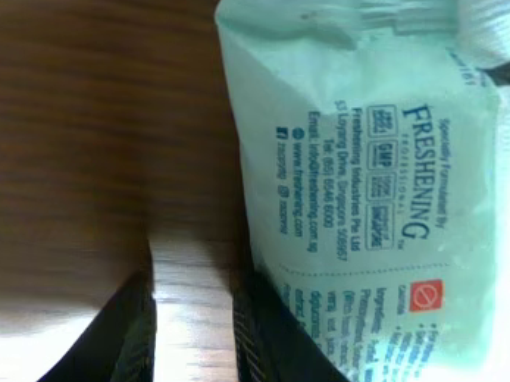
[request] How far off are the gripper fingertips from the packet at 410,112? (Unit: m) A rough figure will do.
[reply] 0.05
